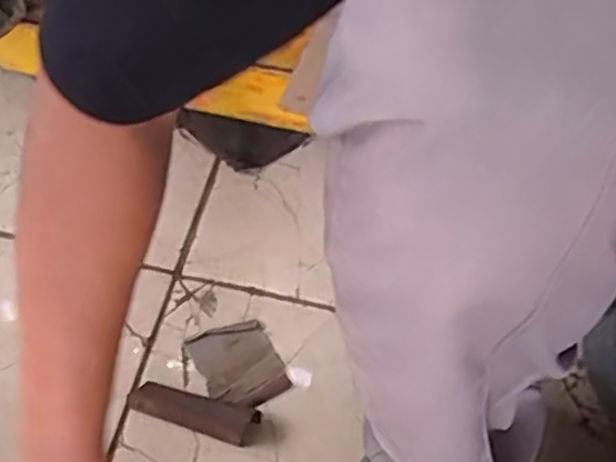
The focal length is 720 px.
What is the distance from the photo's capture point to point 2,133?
2.620ft

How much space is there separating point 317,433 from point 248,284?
162mm

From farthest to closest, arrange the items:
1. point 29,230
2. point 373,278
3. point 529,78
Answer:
point 29,230
point 373,278
point 529,78

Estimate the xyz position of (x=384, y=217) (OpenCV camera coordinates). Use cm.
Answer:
(2.4, -0.4, 24.2)

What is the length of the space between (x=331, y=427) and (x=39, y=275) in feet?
1.11

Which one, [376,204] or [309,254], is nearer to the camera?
[376,204]

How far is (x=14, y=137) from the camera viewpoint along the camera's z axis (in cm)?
79.9

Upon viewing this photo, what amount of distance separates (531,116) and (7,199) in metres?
0.68

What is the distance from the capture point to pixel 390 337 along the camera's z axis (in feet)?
0.94

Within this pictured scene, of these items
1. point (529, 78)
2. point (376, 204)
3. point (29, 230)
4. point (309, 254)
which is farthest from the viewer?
point (309, 254)

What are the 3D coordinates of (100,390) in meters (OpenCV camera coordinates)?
(-0.117, 0.090, 0.389)

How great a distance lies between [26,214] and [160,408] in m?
0.30

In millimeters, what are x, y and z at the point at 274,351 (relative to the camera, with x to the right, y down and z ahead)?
(-32, 111, 660)

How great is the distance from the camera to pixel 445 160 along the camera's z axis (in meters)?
0.20

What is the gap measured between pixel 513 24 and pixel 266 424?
488mm

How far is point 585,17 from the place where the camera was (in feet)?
0.62

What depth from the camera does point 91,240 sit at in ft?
1.18

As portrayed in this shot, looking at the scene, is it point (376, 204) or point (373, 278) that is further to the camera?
point (373, 278)

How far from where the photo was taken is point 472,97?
0.19 metres

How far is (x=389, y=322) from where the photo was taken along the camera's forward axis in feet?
0.92

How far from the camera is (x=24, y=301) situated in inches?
14.36

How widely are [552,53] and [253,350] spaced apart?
0.51m

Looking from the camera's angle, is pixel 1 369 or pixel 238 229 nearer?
pixel 1 369
